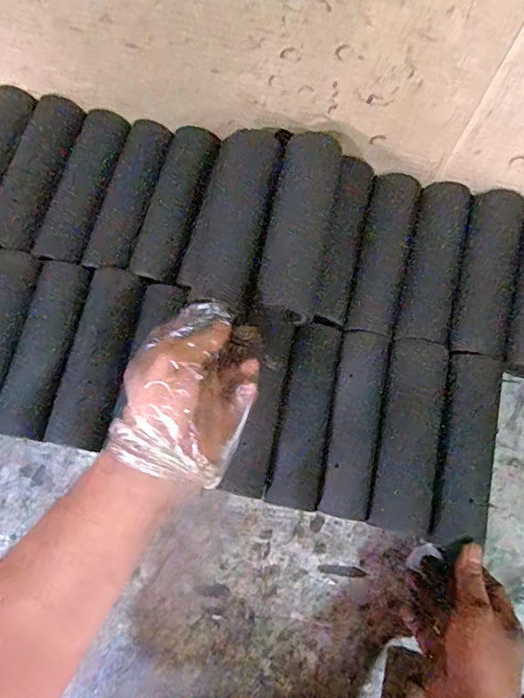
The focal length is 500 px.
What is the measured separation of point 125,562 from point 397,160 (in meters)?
0.447

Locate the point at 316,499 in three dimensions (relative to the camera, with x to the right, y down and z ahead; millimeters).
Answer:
(51, 139, 465)

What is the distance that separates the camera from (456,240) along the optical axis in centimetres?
52.0

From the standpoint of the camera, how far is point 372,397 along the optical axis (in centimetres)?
48.2

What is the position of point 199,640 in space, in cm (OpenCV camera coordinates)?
(-5.7, 26.7, 46.1)

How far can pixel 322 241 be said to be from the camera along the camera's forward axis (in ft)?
1.632

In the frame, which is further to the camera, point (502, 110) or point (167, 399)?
point (502, 110)

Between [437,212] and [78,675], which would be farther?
[437,212]

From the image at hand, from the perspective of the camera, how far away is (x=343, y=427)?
47.5 cm

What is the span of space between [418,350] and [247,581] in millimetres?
276

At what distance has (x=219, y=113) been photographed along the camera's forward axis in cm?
51.1

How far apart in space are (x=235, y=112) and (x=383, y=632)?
1.699 ft

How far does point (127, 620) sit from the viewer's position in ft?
1.531

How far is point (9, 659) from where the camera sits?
0.272m

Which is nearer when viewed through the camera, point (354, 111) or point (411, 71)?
point (411, 71)

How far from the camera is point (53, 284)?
1.692 ft

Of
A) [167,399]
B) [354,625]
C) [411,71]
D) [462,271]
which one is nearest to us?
[167,399]

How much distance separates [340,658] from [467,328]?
13.03 inches

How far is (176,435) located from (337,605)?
253 mm

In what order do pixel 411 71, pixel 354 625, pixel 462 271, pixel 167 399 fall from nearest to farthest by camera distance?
pixel 167 399
pixel 411 71
pixel 354 625
pixel 462 271

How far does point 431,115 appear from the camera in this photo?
1.489 ft

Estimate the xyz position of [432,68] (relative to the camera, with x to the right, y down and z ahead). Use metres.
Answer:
(0.139, -0.228, 0.410)

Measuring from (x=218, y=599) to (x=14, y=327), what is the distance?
0.330 m
